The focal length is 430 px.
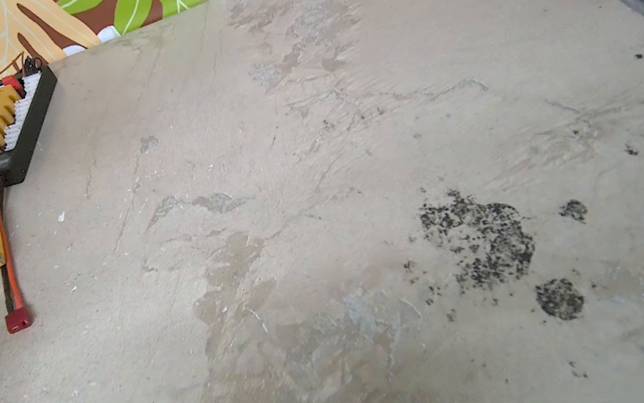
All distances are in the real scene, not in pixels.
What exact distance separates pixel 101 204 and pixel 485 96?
0.885ft

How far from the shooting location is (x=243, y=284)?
0.801 ft

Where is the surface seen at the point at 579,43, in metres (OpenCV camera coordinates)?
(0.159, -0.094, 0.324)

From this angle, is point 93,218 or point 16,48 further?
point 16,48

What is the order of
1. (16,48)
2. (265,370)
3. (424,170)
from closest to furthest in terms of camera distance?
(265,370)
(424,170)
(16,48)

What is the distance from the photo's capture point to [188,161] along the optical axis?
0.31m

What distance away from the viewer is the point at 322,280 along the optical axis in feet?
0.79

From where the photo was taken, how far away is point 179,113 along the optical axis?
1.129ft

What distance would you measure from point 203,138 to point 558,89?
231 millimetres

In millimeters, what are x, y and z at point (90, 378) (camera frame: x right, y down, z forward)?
(-130, 93, 218)

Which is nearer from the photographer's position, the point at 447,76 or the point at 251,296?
the point at 251,296

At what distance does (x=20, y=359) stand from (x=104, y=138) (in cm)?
17.9

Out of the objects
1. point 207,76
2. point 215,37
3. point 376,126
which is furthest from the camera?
point 215,37

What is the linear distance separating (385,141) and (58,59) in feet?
1.22

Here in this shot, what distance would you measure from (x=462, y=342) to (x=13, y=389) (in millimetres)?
245

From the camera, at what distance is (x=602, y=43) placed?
321 millimetres

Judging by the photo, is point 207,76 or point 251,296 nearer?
point 251,296

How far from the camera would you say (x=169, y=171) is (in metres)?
0.31

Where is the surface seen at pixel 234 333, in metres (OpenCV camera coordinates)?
(-0.048, 0.067, 0.227)

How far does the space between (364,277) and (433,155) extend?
0.09 m

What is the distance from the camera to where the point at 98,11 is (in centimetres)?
44.8

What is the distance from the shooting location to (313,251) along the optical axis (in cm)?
25.2

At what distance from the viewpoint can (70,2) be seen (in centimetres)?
43.2
